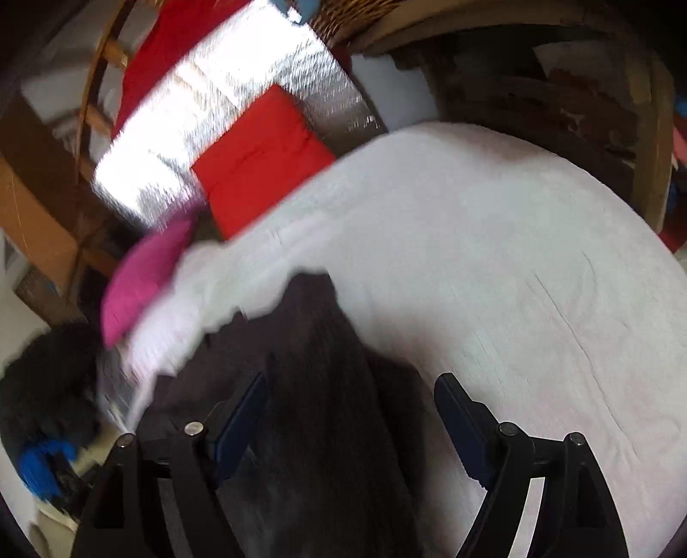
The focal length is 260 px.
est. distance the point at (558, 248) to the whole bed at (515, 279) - 5.2 cm
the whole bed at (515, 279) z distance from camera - 17.6 cm
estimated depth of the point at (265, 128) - 60.7 cm
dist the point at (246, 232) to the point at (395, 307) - 50.4 cm
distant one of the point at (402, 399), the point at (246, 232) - the point at (246, 232)
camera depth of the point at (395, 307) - 22.5 cm
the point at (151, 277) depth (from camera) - 51.1 cm
